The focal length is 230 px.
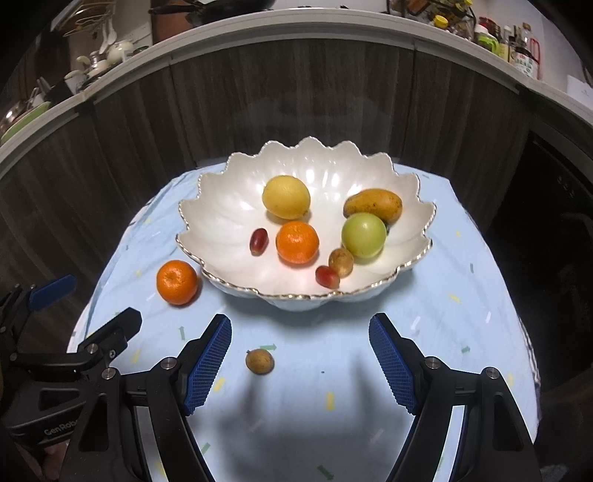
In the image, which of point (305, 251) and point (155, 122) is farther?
point (155, 122)

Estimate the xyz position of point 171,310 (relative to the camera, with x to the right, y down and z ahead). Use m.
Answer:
(-0.140, 0.060, 0.216)

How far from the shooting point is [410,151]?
51.8 centimetres

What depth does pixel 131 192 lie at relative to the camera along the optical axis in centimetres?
66.3

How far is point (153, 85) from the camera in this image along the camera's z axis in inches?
15.21

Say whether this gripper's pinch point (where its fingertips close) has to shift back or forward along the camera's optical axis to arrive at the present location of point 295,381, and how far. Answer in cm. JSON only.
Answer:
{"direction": "forward", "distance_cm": 4.2}

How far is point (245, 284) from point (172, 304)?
0.09m

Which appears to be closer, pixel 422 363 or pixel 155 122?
pixel 422 363

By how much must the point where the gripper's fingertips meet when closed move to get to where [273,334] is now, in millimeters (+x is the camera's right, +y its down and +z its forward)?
(-25, 37, 73)

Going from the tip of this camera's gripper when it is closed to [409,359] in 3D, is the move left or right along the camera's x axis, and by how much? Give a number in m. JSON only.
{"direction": "right", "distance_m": 0.041}

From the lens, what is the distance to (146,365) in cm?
17.1

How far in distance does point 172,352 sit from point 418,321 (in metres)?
0.24

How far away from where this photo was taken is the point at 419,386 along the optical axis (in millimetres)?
62

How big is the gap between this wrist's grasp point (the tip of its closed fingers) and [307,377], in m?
0.08

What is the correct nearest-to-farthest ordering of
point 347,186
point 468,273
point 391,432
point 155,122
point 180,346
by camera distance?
point 391,432 < point 180,346 < point 468,273 < point 347,186 < point 155,122

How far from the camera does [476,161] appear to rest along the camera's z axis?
0.49m

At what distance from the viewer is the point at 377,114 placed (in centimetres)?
45.7

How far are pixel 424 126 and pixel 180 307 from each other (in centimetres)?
63.9

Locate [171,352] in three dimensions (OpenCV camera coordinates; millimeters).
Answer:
(-127, 95, 185)

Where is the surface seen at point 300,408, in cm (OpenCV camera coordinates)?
(0.1, 12.3, 15.4)

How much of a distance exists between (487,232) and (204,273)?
2.924 feet

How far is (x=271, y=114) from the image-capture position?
1.582 feet

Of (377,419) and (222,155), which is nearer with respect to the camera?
(377,419)

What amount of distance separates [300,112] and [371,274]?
1.478ft

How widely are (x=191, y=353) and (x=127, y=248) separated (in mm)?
301

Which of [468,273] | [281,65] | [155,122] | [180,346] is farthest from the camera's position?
[155,122]

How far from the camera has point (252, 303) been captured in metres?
0.22
